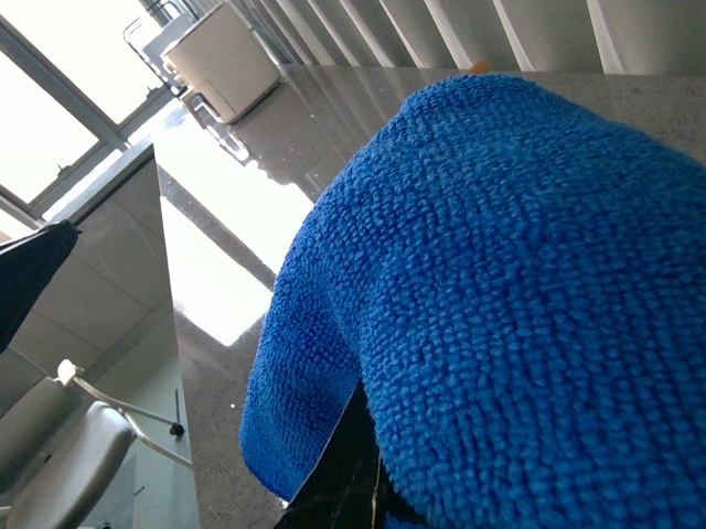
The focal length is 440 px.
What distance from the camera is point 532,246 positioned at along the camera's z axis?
61 mm

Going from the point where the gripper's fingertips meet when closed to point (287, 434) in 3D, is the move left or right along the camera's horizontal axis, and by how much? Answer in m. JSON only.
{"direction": "left", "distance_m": 0.024}

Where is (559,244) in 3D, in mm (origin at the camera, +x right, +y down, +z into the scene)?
(29, -4, 61)

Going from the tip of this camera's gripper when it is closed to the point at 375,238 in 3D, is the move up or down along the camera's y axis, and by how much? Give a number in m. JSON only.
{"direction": "up", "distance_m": 0.028}

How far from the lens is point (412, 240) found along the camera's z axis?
6.9 centimetres

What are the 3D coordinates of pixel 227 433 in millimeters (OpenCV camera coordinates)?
(-139, 181, 484)

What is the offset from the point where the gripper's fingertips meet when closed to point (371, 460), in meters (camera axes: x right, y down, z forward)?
(-0.005, 0.004, -0.038)

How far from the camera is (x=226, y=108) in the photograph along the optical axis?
46.62 inches

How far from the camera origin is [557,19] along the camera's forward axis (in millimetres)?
556

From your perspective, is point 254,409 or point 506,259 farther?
point 254,409

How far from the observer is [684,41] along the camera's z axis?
18.33 inches

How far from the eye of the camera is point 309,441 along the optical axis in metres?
0.108

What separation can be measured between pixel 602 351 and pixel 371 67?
3.451 ft

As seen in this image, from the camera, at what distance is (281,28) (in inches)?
46.73

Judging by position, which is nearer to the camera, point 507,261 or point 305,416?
point 507,261

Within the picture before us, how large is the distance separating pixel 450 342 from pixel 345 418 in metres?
0.021

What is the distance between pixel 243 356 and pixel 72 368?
0.882 meters

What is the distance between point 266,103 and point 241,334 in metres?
0.898

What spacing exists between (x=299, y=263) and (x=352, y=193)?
20 millimetres

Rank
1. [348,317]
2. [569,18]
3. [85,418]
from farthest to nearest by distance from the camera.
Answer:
[85,418], [569,18], [348,317]

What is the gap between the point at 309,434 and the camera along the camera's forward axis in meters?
0.107

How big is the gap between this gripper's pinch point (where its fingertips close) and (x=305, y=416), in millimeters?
24

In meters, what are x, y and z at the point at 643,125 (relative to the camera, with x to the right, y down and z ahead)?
(0.301, -0.151, 0.451)

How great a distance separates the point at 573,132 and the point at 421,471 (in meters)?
0.060

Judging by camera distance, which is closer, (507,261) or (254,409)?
(507,261)

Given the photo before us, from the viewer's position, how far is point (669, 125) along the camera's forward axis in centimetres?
43.0

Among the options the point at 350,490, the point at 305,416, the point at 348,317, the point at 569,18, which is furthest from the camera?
the point at 569,18
